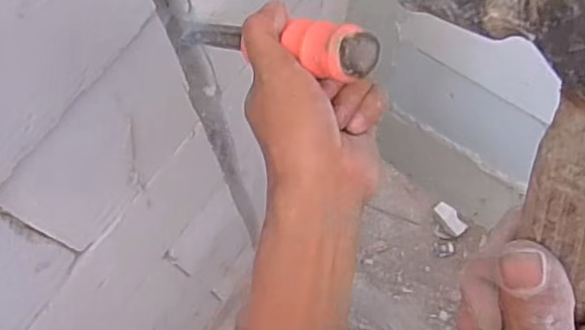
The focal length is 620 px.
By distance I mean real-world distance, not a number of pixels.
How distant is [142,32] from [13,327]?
282mm

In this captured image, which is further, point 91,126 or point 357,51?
point 91,126

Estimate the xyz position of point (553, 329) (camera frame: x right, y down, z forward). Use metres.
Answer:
(0.086, 0.054, 0.206)

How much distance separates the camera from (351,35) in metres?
0.333

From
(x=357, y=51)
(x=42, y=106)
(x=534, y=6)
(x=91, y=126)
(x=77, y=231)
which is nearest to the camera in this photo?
(x=534, y=6)

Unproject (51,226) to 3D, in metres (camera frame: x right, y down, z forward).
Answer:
(-0.186, 0.047, 0.482)

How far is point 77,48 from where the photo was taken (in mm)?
367

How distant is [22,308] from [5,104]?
24.4 centimetres

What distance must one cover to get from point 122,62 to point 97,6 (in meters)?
0.065

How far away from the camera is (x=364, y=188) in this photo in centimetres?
36.0

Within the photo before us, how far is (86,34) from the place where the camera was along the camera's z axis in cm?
36.8

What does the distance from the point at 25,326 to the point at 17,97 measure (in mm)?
273

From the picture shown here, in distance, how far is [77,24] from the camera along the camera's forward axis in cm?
35.5

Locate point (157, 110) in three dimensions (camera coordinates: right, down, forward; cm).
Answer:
(-11.3, -4.5, 52.1)

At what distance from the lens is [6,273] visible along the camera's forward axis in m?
0.463

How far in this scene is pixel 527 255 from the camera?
0.203 m

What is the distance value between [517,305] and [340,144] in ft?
0.538

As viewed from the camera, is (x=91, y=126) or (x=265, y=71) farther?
(x=91, y=126)

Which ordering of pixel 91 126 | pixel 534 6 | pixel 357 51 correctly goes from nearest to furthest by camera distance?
pixel 534 6, pixel 357 51, pixel 91 126

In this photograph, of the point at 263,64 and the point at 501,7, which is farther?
the point at 263,64

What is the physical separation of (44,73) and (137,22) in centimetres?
7.7

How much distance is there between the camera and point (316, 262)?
0.343 meters

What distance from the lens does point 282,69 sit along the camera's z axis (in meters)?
0.350
